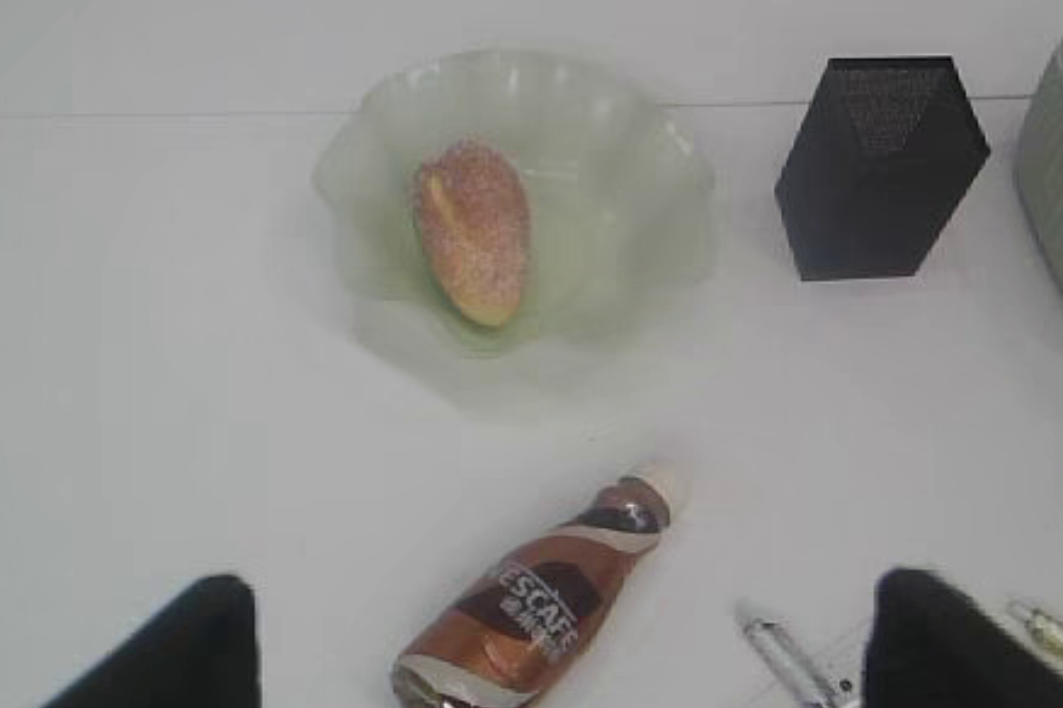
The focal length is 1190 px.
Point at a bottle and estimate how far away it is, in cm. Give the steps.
Location: (503, 643)
Endpoints: (503, 558), (588, 642)
Size in the image = sqrt((588 - 503)^2 + (642 - 558)^2) = 120 px
Real size ≈ 5.2 cm
Distance from the camera = focal length * real size / size in the image = 1190 * 5.2 / 120 = 51.6 cm
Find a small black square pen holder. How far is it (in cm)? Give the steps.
Location: (896, 187)
Endpoints: (880, 60), (886, 276)
Size in the image = sqrt((886 - 880)^2 + (276 - 60)^2) = 216 px
Real size ≈ 12.4 cm
Distance from the camera = focal length * real size / size in the image = 1190 * 12.4 / 216 = 68.3 cm
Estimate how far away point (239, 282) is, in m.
0.66
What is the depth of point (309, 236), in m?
0.68
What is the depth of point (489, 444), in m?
0.62
